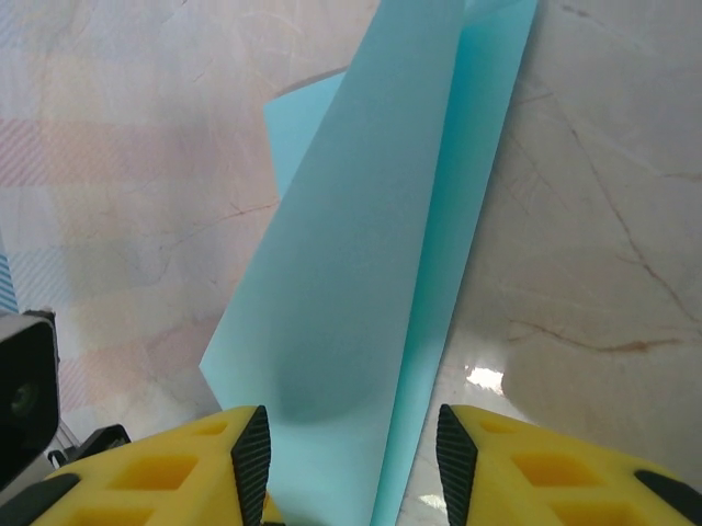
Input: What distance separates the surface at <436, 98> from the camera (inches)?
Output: 3.2 in
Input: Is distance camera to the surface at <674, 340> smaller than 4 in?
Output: yes
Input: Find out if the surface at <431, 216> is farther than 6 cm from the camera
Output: yes
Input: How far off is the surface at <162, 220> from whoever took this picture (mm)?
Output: 205 mm
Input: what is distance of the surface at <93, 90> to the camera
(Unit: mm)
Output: 234 mm
